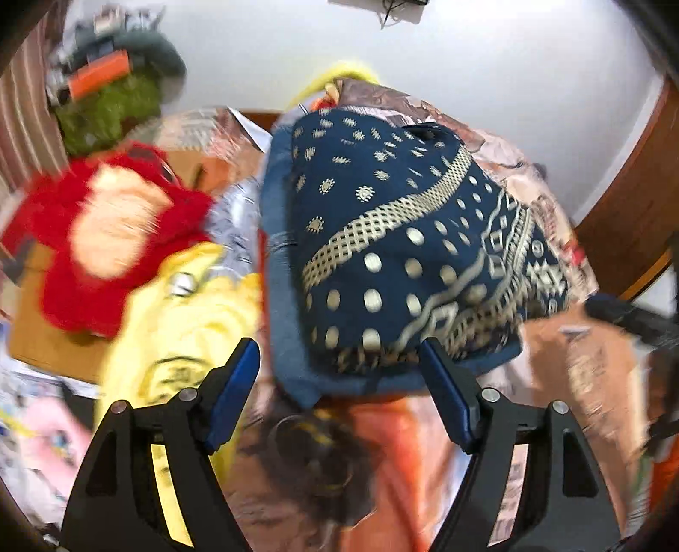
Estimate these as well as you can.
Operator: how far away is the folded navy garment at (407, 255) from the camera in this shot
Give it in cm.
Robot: Roughly 11.9 centimeters.
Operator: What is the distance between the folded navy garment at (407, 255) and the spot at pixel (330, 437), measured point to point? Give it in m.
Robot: That's roughly 0.165 meters.
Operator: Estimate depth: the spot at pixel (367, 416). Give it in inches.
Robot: Close to 8.2 inches.
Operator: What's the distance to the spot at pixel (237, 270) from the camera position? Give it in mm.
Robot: Roughly 304 millimeters.
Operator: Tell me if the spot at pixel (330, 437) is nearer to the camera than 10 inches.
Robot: yes
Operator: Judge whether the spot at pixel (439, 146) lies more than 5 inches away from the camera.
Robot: yes
